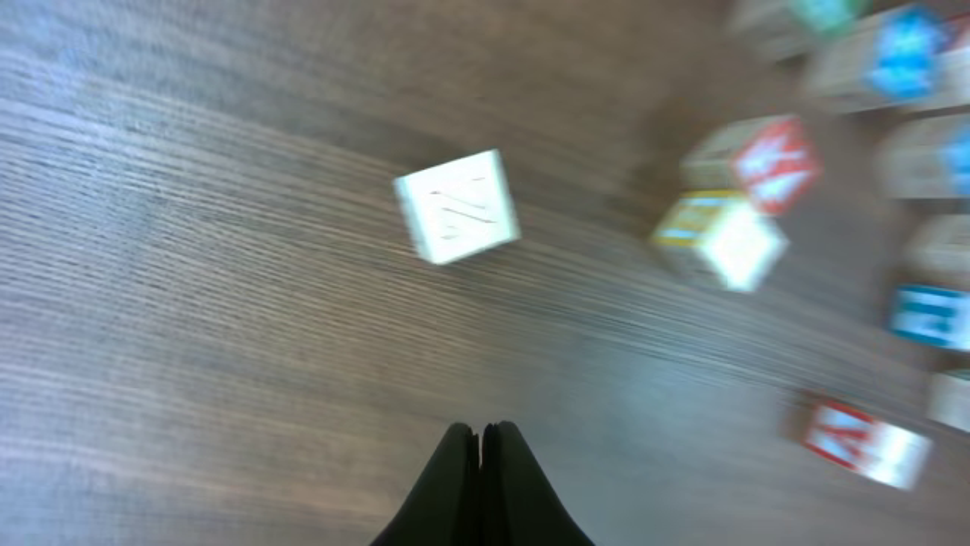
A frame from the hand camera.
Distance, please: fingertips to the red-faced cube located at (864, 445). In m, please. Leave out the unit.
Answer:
0.255
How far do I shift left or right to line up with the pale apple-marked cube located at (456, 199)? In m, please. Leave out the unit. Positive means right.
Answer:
-0.010
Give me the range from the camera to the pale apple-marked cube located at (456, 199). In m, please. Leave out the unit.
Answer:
0.165
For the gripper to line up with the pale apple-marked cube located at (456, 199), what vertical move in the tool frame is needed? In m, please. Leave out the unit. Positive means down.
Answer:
-0.022
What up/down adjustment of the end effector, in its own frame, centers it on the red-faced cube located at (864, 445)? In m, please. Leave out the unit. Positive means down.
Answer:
0.117
